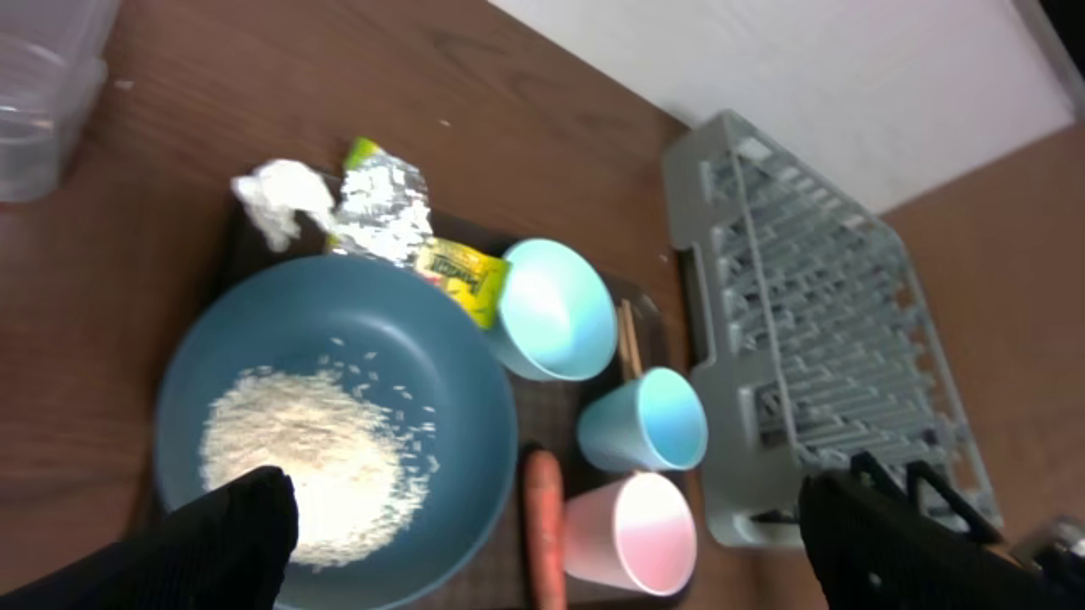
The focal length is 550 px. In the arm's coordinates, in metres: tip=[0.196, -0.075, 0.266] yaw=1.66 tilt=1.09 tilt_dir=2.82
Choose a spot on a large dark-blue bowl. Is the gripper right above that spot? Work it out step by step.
Large dark-blue bowl: pixel (322, 299)
Where the gripper would land: (223, 563)
Gap right in the image ≈ 0.015 m
Gap up in the image ≈ 0.153 m
Image right, in the arm's axes = (cos(yaw), sin(yaw)) = (cos(1.66), sin(1.66)) = (-0.089, 0.996)
Image up, in the arm's axes = (-sin(yaw), cos(yaw)) = (-0.996, -0.089)
Move = gap right × image right + gap up × image up = 0.015 × (-0.089, 0.996) + 0.153 × (-0.996, -0.089) = (-0.154, 0.001) m
Target = tip + move = (0.196, -0.075) + (-0.154, 0.001) = (0.042, -0.074) m
Length of the move = √((-0.154)² + 0.001²) = 0.154 m
Lined up (within 0.02 m)? 0.154 ≥ 0.02, so no
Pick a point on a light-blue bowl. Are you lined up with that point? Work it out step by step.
Light-blue bowl: pixel (551, 336)
Where the gripper would land: (223, 563)
Gap right in the image ≈ 0.211 m
Gap up in the image ≈ 0.190 m
Image right, in the arm's axes = (cos(yaw), sin(yaw)) = (cos(1.66), sin(1.66)) = (-0.089, 0.996)
Image up, in the arm's axes = (-sin(yaw), cos(yaw)) = (-0.996, -0.089)
Move = gap right × image right + gap up × image up = 0.211 × (-0.089, 0.996) + 0.190 × (-0.996, -0.089) = (-0.208, 0.193) m
Target = tip + move = (0.196, -0.075) + (-0.208, 0.193) = (-0.012, 0.118) m
Length of the move = √((-0.208)² + 0.193²) = 0.284 m
Lined up (within 0.02 m)? 0.284 ≥ 0.02, so no
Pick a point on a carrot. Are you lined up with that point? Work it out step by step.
Carrot: pixel (545, 507)
Where the gripper would land: (223, 563)
Gap right in the image ≈ 0.190 m
Gap up in the image ≈ 0.043 m
Image right, in the arm's axes = (cos(yaw), sin(yaw)) = (cos(1.66), sin(1.66)) = (-0.089, 0.996)
Image up, in the arm's axes = (-sin(yaw), cos(yaw)) = (-0.996, -0.089)
Move = gap right × image right + gap up × image up = 0.190 × (-0.089, 0.996) + 0.043 × (-0.996, -0.089) = (-0.060, 0.185) m
Target = tip + move = (0.196, -0.075) + (-0.060, 0.185) = (0.136, 0.110) m
Length of the move = √((-0.060)² + 0.185²) = 0.194 m
Lined up (within 0.02 m)? 0.194 ≥ 0.02, so no
